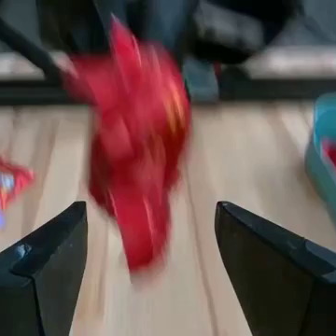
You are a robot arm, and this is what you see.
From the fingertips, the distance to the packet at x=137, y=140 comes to 4.0cm.
